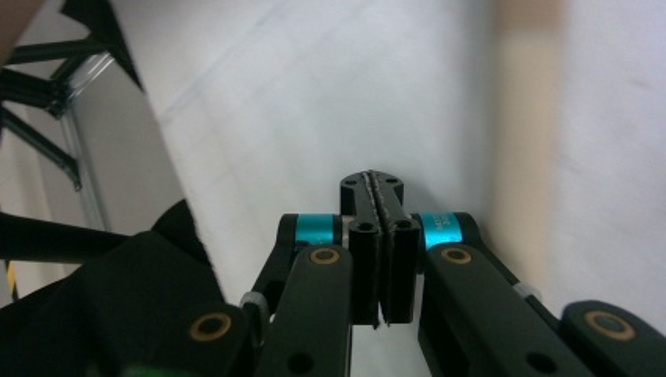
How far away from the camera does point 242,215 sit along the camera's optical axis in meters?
0.13

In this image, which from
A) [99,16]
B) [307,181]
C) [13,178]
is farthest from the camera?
[13,178]

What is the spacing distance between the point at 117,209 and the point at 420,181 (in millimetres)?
1310

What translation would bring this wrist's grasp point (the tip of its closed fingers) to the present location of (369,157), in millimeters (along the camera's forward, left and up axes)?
(1, -3, 16)

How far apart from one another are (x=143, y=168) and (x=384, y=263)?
1213 mm

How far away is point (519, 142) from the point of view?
0.310 ft

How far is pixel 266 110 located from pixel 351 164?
1.66 inches

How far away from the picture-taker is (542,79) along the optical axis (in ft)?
0.30

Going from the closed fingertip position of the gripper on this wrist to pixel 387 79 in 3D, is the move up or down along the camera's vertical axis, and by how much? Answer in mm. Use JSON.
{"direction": "up", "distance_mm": 42}

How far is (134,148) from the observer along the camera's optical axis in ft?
3.75

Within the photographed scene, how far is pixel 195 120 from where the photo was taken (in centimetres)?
14.8

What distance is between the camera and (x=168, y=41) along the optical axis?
0.522 feet

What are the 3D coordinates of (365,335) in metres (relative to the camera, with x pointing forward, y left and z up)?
(0.110, -0.010, -0.048)

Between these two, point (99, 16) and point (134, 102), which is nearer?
point (99, 16)

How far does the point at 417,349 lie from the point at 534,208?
0.05 m

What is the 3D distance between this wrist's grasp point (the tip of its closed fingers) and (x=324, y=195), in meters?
0.01

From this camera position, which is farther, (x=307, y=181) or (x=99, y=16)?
(x=99, y=16)

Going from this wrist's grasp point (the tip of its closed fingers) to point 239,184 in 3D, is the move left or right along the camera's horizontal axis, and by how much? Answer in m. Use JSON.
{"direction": "left", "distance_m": 0.046}

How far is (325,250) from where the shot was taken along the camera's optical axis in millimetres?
72

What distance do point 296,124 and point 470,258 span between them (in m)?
0.08

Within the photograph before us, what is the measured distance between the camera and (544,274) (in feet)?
0.30

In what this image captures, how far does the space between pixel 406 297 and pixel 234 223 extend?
82 millimetres

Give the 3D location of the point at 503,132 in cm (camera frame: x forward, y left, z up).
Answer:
(9.6, -4.8, 1.5)

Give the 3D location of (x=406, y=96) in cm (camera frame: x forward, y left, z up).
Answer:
(10.9, -2.3, 2.9)

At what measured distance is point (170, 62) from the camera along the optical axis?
0.16 metres

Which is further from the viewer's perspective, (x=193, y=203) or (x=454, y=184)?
(x=193, y=203)

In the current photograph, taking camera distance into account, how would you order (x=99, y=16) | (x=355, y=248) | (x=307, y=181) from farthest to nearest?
(x=99, y=16) → (x=307, y=181) → (x=355, y=248)
